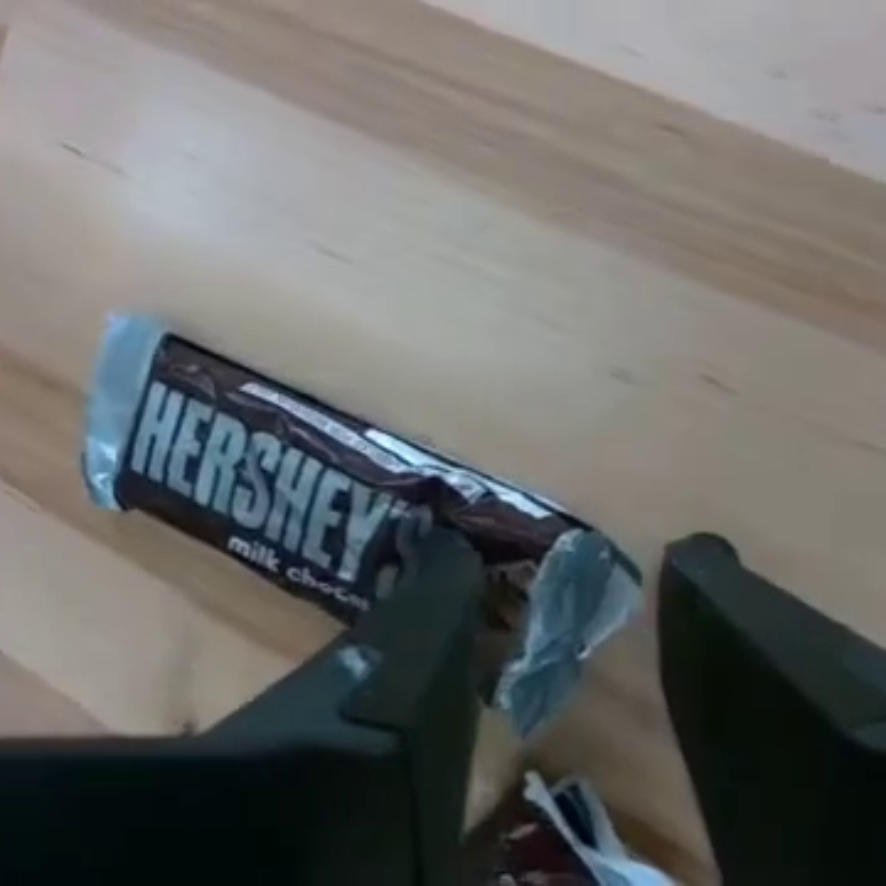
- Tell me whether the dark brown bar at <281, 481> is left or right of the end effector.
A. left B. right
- A. left
